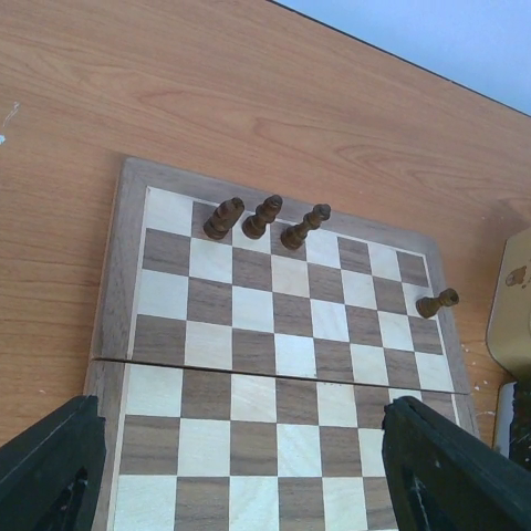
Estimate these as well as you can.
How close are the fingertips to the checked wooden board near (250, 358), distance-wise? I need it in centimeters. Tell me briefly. About 18.4 cm straight-line.
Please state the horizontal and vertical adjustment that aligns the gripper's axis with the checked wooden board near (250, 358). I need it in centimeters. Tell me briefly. Move 0.4 cm right and 9.8 cm down.
